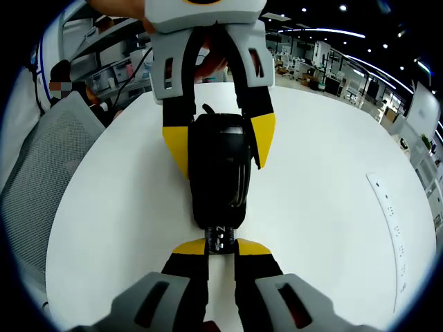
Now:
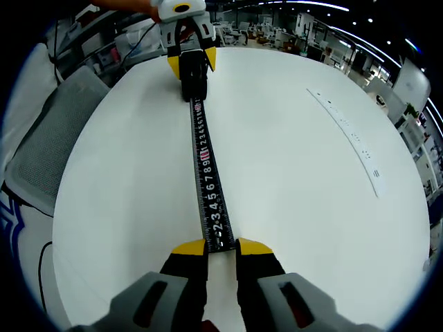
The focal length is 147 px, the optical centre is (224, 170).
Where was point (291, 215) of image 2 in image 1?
out of view
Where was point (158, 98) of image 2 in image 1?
[154, 192]
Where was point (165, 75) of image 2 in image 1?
hidden
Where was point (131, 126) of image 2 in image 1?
[113, 248]
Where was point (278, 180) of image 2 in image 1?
out of view
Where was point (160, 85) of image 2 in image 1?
[162, 153]
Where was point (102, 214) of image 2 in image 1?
out of view
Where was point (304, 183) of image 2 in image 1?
out of view
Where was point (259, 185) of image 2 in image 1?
out of view
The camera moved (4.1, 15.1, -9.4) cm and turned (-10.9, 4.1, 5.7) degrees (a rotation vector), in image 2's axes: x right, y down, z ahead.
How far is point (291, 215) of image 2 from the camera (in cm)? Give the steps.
In image 1: out of view, so can't triangulate
Estimated depth ≈ 14.0 cm
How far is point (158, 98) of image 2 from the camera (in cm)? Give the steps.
In image 1: (154, 192)
Lens distortion: too large to triangulate
Estimated depth ≈ 25.1 cm
